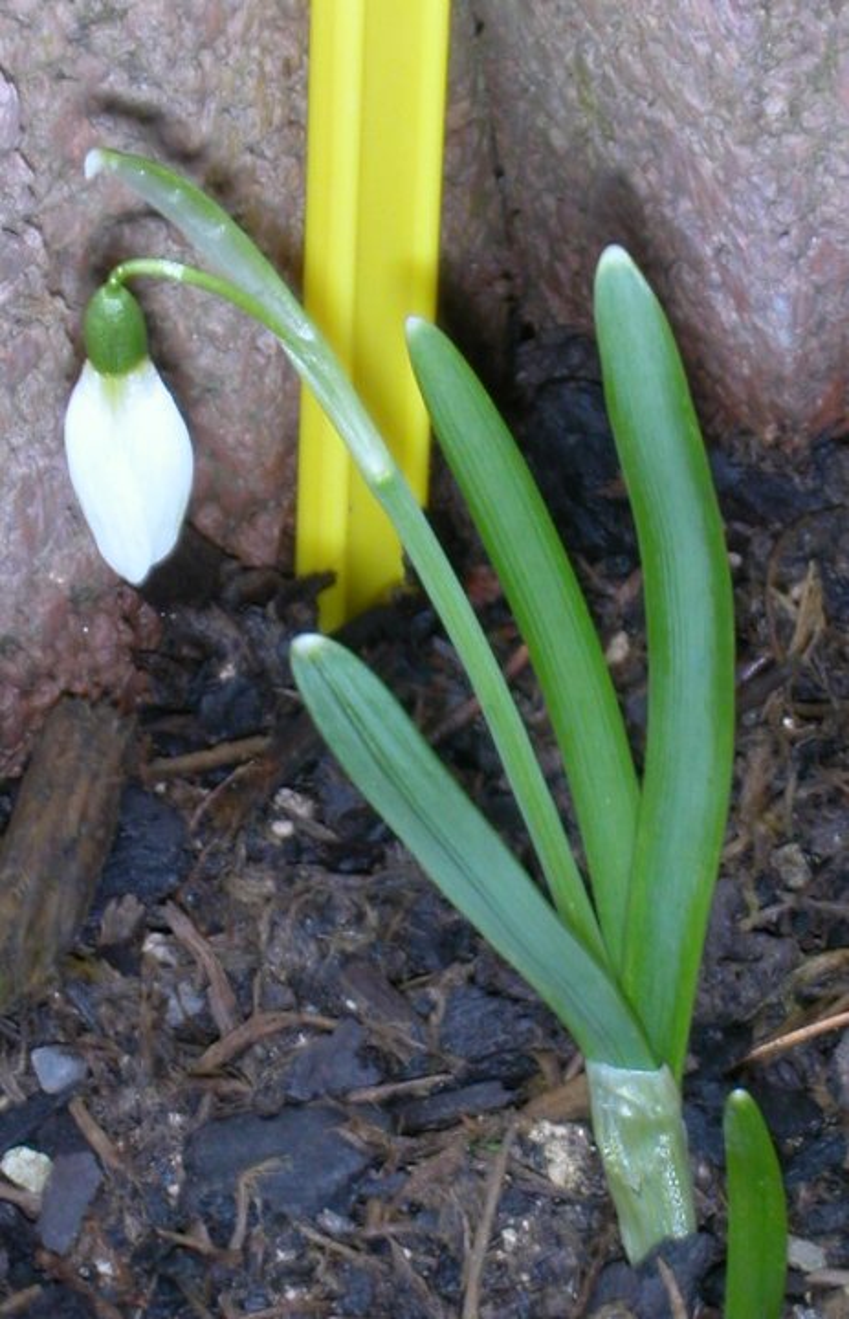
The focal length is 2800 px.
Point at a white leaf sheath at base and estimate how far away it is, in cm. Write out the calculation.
Position in the image: (642, 1152)
Edge pixels: (626, 1068), (661, 1241)
Apparent size = sqrt((661 - 626)^2 + (1241 - 1068)^2) = 177 px
Actual size ≈ 1.7 cm
Distance = focal length * actual size / apparent size = 2800 * 1.7 / 177 = 26.9 cm
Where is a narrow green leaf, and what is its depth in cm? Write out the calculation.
Position in the image: (670, 652)
Edge pixels: (618, 248), (677, 1070)
Apparent size = sqrt((677 - 618)^2 + (1070 - 248)^2) = 824 px
Actual size ≈ 7.5 cm
Distance = focal length * actual size / apparent size = 2800 * 7.5 / 824 = 25.5 cm
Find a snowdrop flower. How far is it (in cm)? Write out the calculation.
Position in the image: (127, 443)
Edge pixels: (109, 285), (142, 578)
Apparent size = sqrt((142 - 109)^2 + (578 - 285)^2) = 295 px
Actual size ≈ 2.7 cm
Distance = focal length * actual size / apparent size = 2800 * 2.7 / 295 = 25.6 cm
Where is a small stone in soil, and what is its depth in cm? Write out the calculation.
Position in the image: (286, 1154)
Edge pixels: (186, 1156), (367, 1163)
Apparent size = sqrt((367 - 186)^2 + (1163 - 1156)^2) = 181 px
Actual size ≈ 1.9 cm
Distance = focal length * actual size / apparent size = 2800 * 1.9 / 181 = 29.4 cm
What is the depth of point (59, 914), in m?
0.304
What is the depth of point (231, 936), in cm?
30.4
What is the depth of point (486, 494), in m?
0.262
